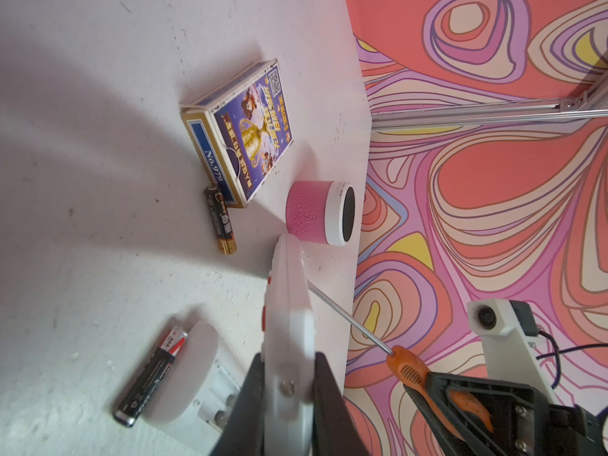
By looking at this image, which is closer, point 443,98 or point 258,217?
point 258,217

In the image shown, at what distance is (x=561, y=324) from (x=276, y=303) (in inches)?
29.30

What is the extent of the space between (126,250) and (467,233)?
2.363 feet

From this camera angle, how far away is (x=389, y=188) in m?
0.732

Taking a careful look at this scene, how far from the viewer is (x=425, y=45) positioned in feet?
1.672

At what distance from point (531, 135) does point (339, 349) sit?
649 mm

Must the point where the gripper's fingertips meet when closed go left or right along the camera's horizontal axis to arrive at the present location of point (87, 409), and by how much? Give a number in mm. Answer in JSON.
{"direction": "left", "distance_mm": 81}

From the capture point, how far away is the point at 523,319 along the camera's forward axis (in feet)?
0.834

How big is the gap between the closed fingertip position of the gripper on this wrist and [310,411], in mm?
22

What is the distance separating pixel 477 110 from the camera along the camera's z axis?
66.9cm

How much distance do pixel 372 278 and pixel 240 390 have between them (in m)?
0.676

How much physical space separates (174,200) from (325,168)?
26.3 cm

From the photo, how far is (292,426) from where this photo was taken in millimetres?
71

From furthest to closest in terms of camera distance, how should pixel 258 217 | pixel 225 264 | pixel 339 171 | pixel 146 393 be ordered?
1. pixel 339 171
2. pixel 258 217
3. pixel 225 264
4. pixel 146 393

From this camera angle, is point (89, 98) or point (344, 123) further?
point (344, 123)

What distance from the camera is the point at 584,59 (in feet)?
1.683

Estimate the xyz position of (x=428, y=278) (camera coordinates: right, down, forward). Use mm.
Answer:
(310, 117, 664)

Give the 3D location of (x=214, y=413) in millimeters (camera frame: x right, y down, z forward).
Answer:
(-53, 103, 149)

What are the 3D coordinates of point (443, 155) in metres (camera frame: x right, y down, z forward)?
(0.365, -0.180, 0.697)

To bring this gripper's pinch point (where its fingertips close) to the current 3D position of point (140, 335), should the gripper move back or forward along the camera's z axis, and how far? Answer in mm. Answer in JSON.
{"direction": "forward", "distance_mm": 25}

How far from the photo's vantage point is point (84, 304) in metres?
0.095

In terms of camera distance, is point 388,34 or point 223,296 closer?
point 223,296

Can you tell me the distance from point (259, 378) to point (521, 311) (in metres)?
0.285

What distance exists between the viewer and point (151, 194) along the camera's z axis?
11.8 centimetres

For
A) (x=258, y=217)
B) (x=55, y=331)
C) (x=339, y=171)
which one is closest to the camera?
(x=55, y=331)

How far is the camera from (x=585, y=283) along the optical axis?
0.566m

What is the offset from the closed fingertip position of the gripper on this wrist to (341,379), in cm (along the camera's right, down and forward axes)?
(9.4, 28.1, 51.4)
